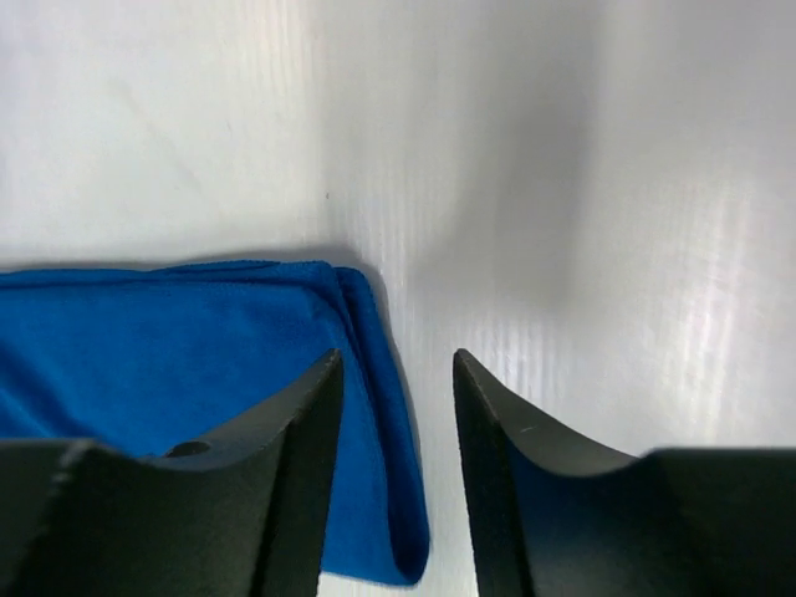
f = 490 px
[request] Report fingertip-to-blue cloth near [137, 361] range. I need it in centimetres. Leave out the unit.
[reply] 16.8
